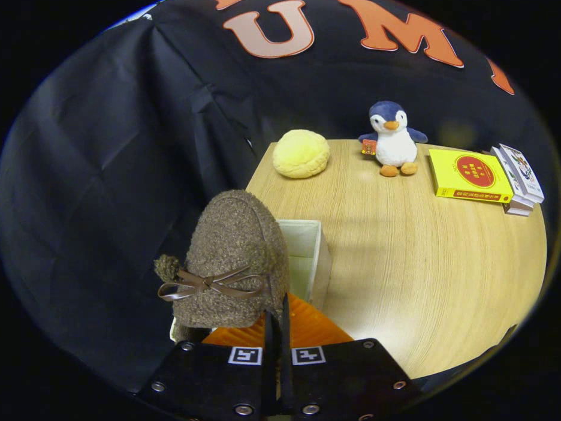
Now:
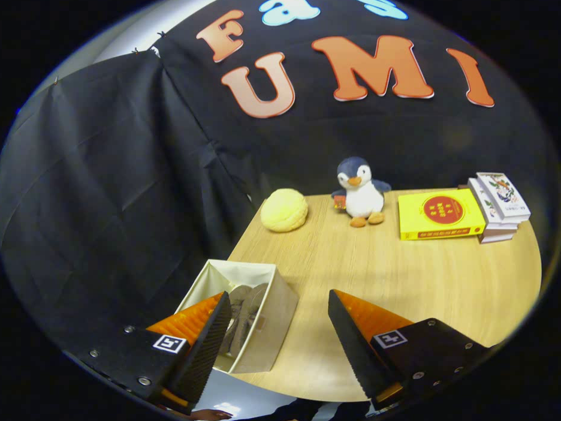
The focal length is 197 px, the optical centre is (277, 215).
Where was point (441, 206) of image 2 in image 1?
[473, 167]
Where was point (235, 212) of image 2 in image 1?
[234, 160]
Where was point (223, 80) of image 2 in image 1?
[226, 25]
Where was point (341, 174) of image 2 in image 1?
[376, 116]
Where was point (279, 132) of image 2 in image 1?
[290, 72]
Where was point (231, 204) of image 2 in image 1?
[229, 151]
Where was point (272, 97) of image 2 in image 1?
[285, 38]
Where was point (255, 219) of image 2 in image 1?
[262, 165]
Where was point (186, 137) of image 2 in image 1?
[177, 81]
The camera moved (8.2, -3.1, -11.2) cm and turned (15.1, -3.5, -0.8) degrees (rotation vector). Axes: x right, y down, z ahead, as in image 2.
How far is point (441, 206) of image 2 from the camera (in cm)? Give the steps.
Match in image 1: (473, 167)
Lens distortion: too large to triangulate
Depth by eye ≈ 42.7 cm
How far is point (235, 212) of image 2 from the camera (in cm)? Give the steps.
Match in image 1: (234, 160)
Lens distortion: too large to triangulate
Depth by eye ≈ 111.0 cm
